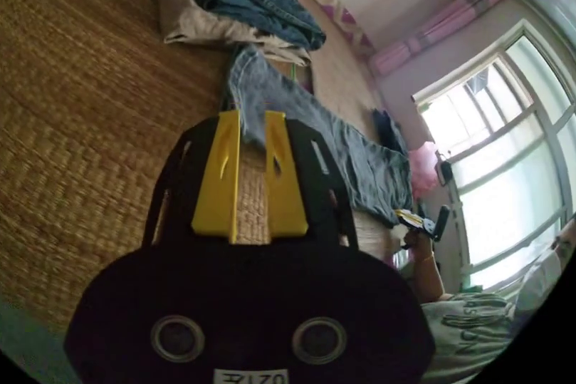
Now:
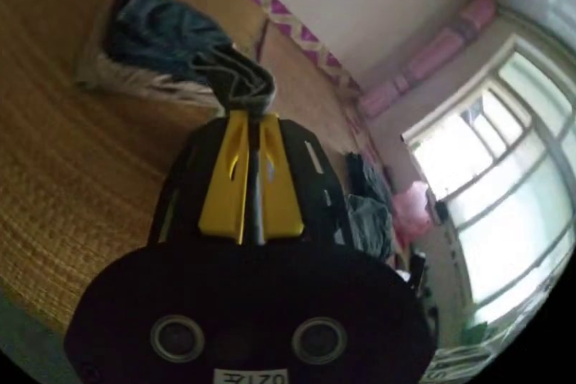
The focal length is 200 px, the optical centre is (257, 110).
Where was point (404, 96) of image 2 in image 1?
[416, 58]
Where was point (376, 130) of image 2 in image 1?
[388, 88]
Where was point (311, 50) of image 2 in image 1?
[327, 5]
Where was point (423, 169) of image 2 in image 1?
[430, 130]
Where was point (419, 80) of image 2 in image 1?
[431, 44]
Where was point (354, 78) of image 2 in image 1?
[367, 35]
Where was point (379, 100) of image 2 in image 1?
[391, 59]
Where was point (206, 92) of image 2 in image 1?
[286, 46]
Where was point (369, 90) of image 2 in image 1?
[381, 49]
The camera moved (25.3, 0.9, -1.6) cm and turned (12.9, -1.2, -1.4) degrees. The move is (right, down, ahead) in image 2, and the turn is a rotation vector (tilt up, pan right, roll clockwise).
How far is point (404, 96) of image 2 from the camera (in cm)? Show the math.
In image 1: (416, 58)
Lens distortion: too large to triangulate
Estimated depth ≈ 226.2 cm
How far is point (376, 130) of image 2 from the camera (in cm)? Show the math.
In image 1: (388, 88)
Lens distortion: too large to triangulate
Estimated depth ≈ 240.4 cm
